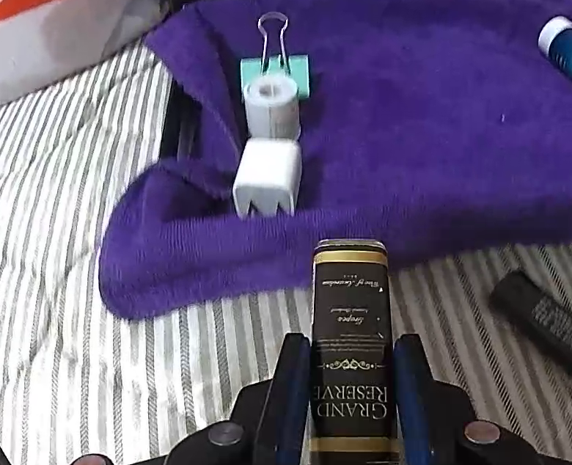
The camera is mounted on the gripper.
**Question:** Need to know the nearer one: the surface at column 301, row 50 or the surface at column 224, row 464.
**Answer:** surface at column 224, row 464

**Question:** I'd like the distance from the camera to the surface at column 61, row 232. In meters, please. Leave out the unit.
**Answer:** 0.224

**Question:** Compute the depth of the surface at column 211, row 367 in camera coordinates. In meters, please. Leave out the unit.
**Answer:** 0.178

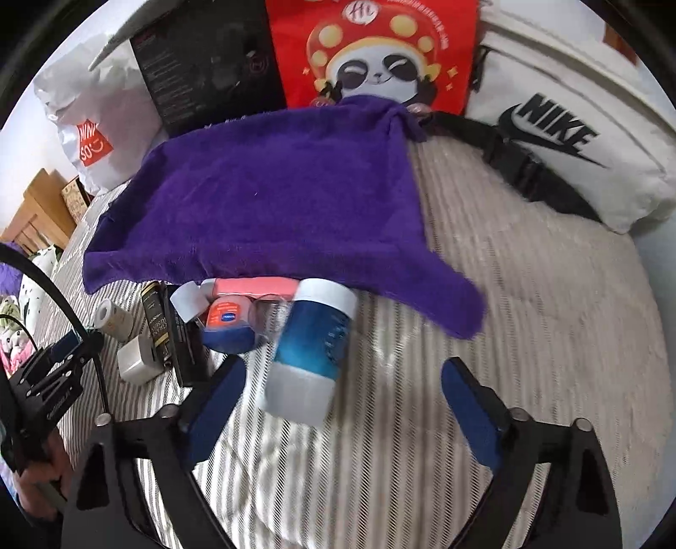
**Question:** Need to know the nearer one: the surface at column 359, row 327 or the surface at column 291, row 150.
**Answer:** surface at column 359, row 327

**Question:** I'd like the distance from the camera to the surface at column 388, row 142. In meters, please. Leave out the unit.
**Answer:** 0.219

**Question:** Compute the depth of the surface at column 358, row 347 in camera coordinates. In meters, please. Leave out the unit.
**Answer:** 0.152

